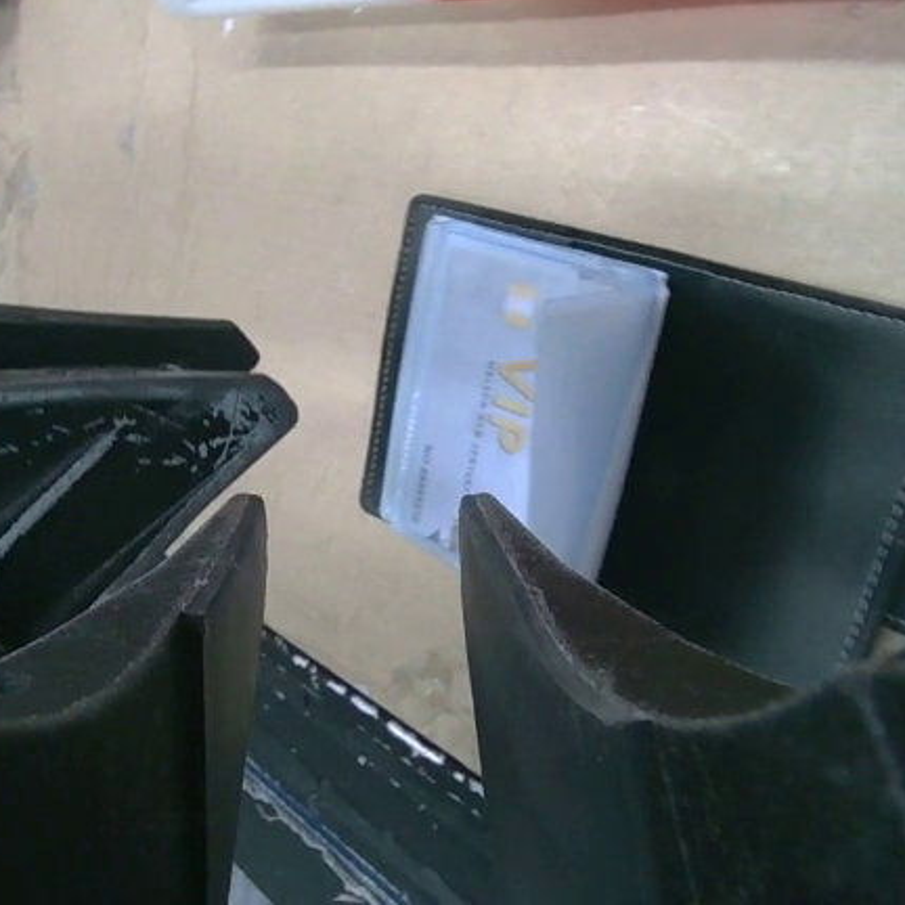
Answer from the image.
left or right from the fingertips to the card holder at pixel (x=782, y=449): Right
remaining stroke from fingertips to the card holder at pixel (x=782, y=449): 0.04 m
